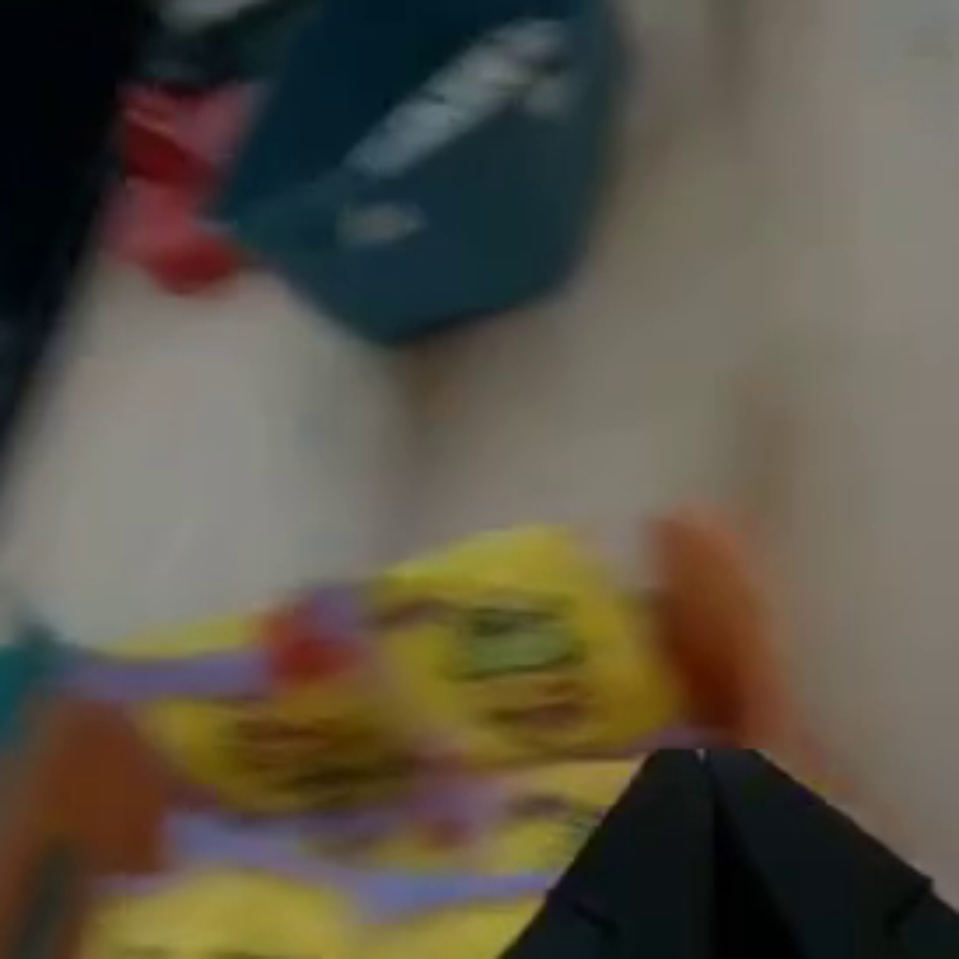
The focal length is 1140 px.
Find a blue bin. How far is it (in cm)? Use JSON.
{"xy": [491, 204], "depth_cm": 38.8}
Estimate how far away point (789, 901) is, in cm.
7.3
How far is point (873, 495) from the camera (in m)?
0.31
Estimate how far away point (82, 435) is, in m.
0.55
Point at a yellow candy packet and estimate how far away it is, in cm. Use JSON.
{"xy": [523, 659], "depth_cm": 25.9}
